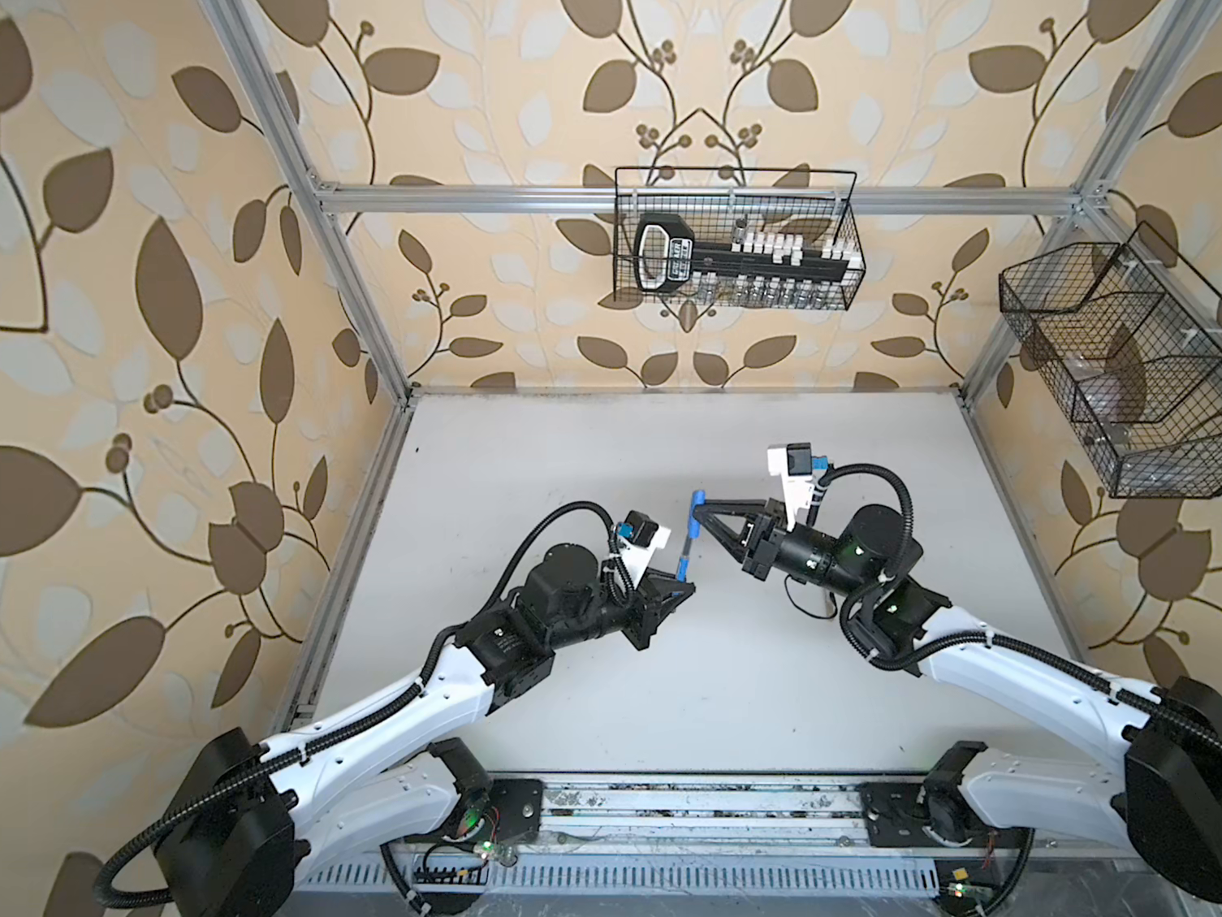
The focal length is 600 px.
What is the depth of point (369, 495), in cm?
113.0
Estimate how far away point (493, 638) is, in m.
0.584
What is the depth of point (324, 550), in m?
0.997
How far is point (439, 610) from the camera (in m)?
0.640
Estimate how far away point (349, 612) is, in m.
0.940
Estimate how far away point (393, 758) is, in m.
0.490
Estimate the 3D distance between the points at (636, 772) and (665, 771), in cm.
3.7
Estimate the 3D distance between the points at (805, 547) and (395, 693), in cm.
41.7
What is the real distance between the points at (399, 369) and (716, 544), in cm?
85.1
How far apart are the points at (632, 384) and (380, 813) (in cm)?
87.6
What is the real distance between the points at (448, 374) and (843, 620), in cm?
93.9
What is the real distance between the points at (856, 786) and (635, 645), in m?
0.376
